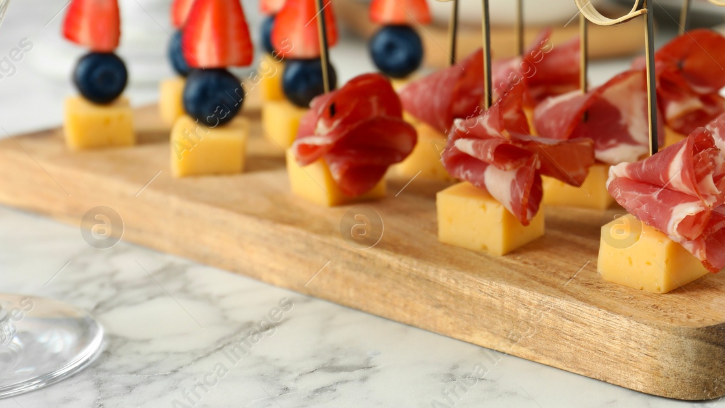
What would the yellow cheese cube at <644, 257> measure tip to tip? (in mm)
Approximately 29 millimeters.
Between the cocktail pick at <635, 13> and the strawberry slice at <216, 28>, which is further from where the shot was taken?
The strawberry slice is the more distant one.
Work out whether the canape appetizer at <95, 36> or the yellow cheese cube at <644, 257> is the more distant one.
the canape appetizer
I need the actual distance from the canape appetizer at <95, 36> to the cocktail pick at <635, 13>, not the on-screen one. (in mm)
About 224 millimeters, straight-line.
